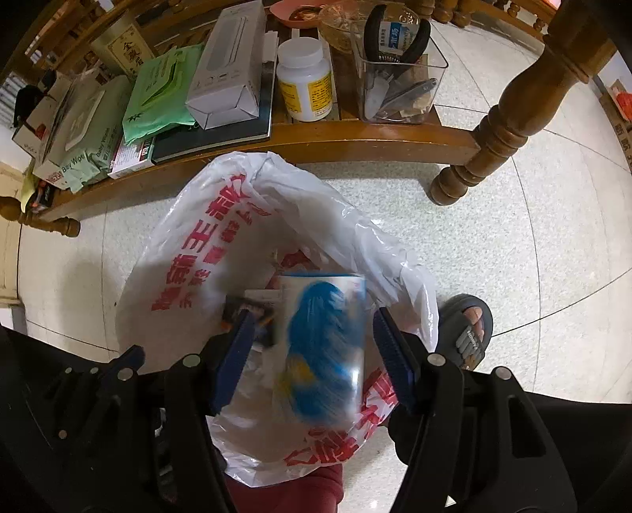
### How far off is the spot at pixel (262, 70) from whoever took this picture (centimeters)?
22.2 centimeters

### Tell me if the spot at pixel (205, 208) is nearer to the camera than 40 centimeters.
yes

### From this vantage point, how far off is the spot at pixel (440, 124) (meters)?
0.222 meters

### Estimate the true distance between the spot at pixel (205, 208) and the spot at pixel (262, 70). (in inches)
7.2 inches

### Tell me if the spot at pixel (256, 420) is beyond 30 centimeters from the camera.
no

